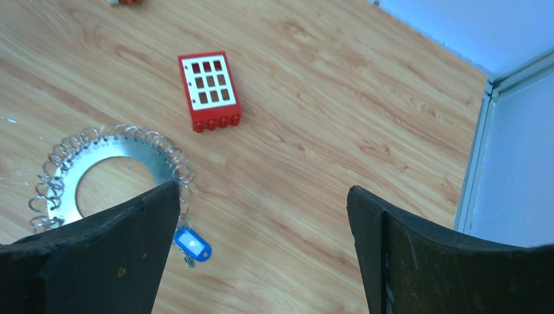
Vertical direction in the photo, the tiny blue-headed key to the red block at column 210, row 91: up.
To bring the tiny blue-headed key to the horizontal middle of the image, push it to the right.
